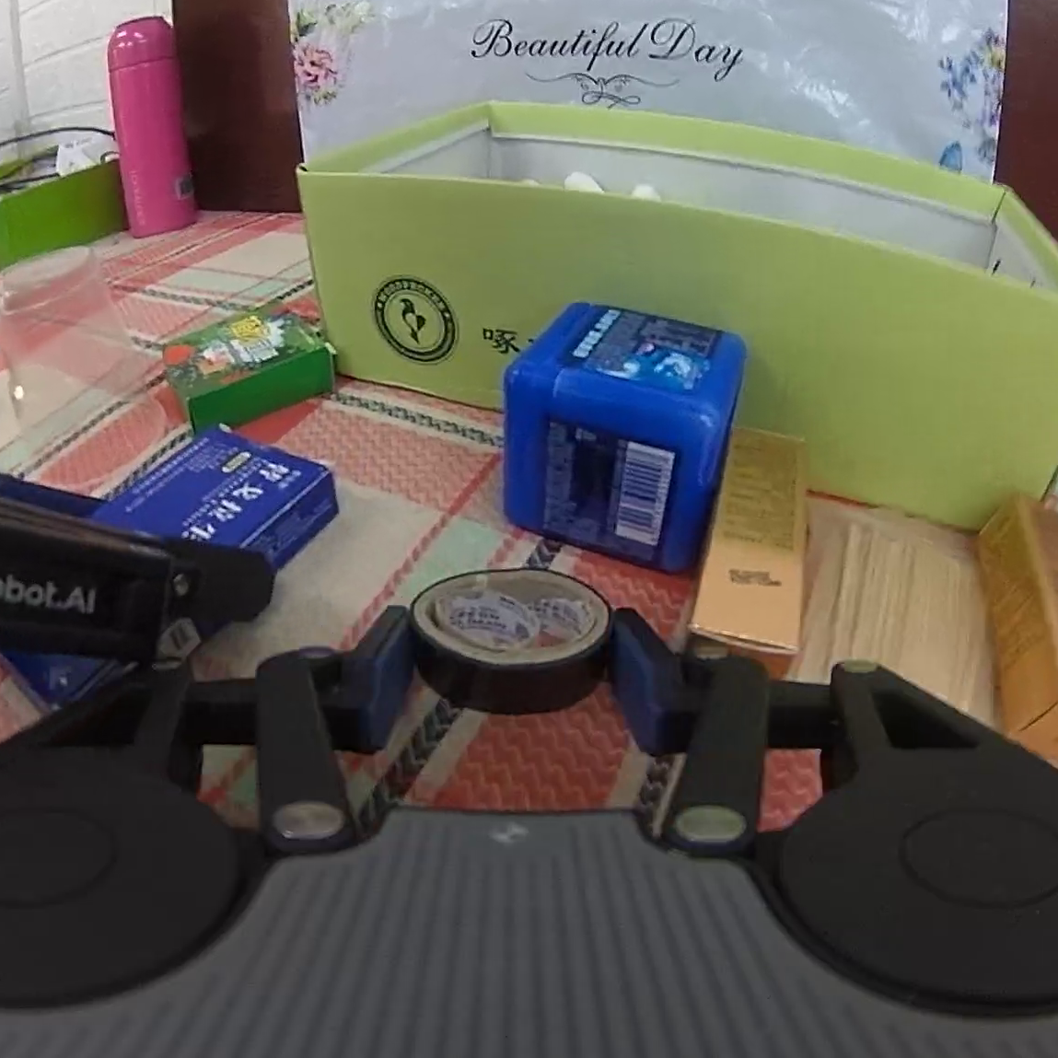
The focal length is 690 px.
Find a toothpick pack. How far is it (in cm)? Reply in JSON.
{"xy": [893, 598], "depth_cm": 16.6}
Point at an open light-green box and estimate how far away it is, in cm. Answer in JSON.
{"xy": [783, 377], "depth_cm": 19.6}
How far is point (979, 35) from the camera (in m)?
0.25
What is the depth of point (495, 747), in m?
0.14
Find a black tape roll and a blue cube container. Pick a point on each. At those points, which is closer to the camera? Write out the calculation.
Black tape roll: pixel (511, 691), depth: about 12.1 cm
Blue cube container: pixel (622, 433), depth: about 16.7 cm
Depths: 12.1 < 16.7
Answer: black tape roll
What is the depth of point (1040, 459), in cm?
16.7
